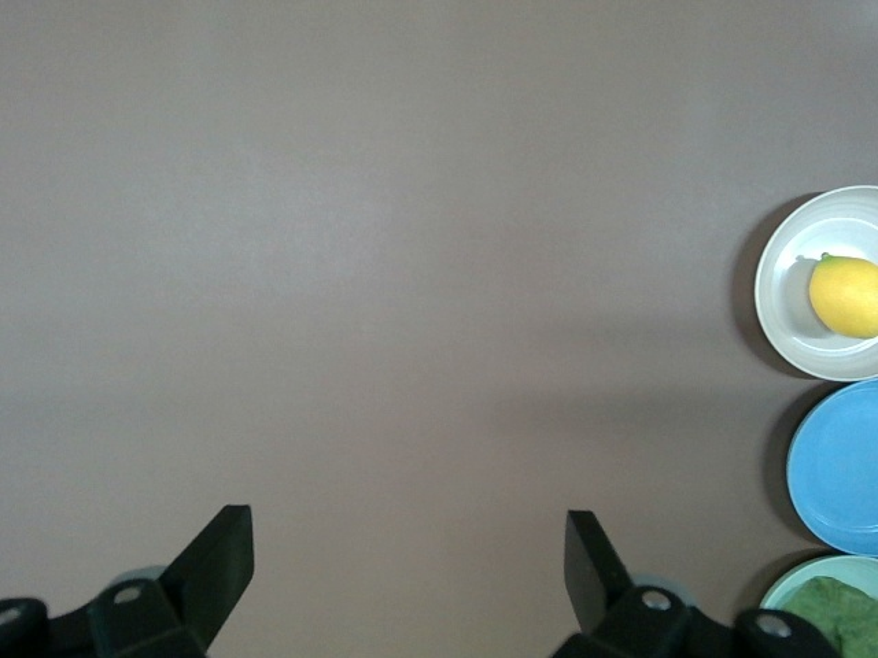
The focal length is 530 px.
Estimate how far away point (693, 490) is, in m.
0.589
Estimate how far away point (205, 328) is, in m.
0.580
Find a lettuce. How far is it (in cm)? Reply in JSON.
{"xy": [837, 607], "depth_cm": 58.1}
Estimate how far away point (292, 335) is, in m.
0.579
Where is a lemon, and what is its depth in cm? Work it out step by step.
Location: (845, 295)
Edge pixels: (843, 257), (843, 335)
Apparent size = 335 - 257 = 78 px
True size ~ 7.6 cm
Distance = focal length * true size / apparent size = 530 * 7.6 / 78 = 51.6 cm
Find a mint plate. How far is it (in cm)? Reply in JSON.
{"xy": [785, 586], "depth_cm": 58.3}
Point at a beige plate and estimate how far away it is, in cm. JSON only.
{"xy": [779, 295], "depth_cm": 55.1}
